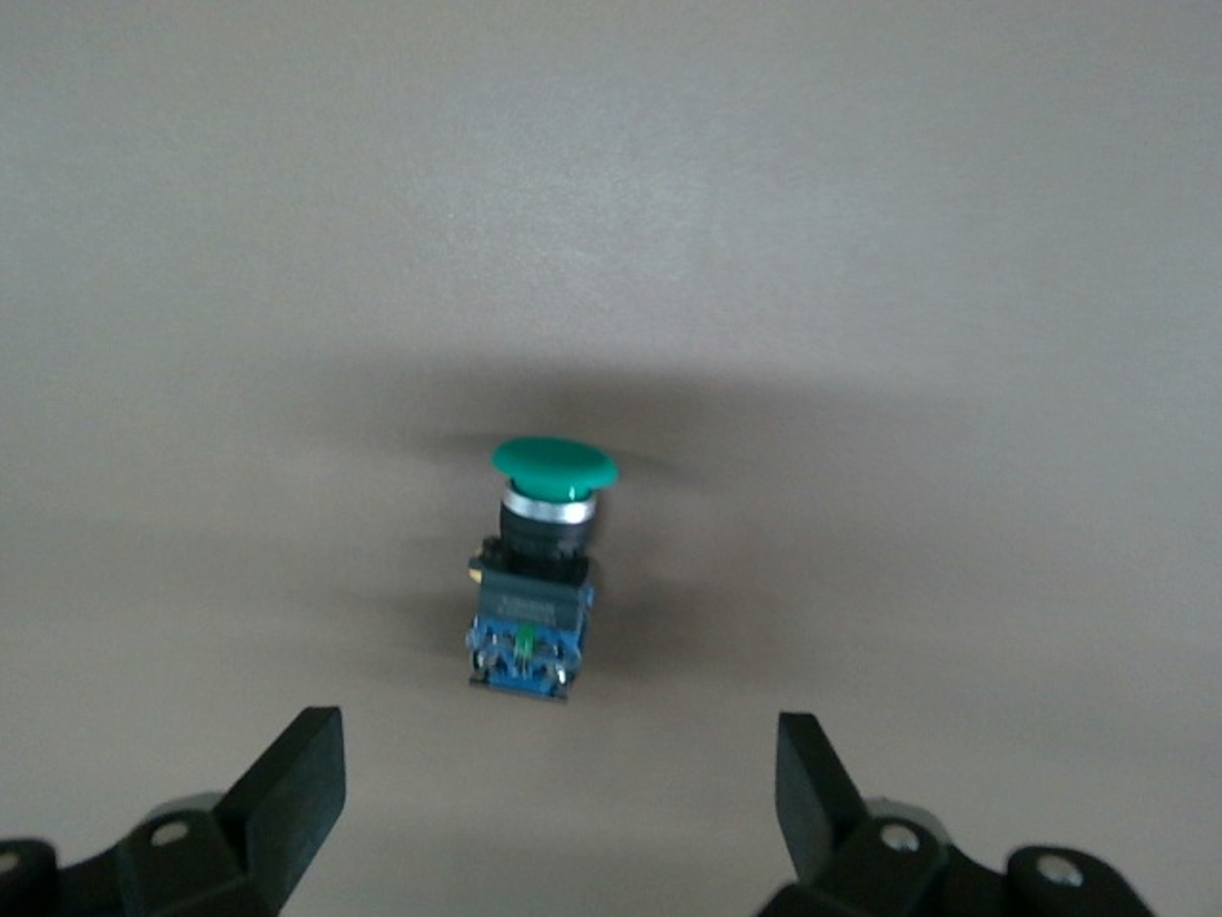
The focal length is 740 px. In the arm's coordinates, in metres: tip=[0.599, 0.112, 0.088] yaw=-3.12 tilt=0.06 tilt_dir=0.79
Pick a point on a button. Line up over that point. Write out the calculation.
Button: at (541, 575)
Going straight down, the gripper lands at: (589, 613)
Offset right in the image ≈ -0.015 m
Offset up in the image ≈ 0.013 m
Image right, in the arm's axes = (cos(yaw), sin(yaw)) = (cos(-3.12), sin(-3.12)) = (-1.000, -0.022)
Image up, in the arm's axes = (-sin(yaw), cos(yaw)) = (0.022, -1.000)
Move = offset right × image right + offset up × image up = -0.015 × (-1.000, -0.022) + 0.013 × (0.022, -1.000) = (0.015, -0.013) m
New position = tip + move = (0.599, 0.112) + (0.015, -0.013) = (0.614, 0.099) m
Distance to move = √(0.015² + (-0.013)²) = 0.01985 m
Lined up already (within 0.02 m)? 0.01985 < 0.02, so yes
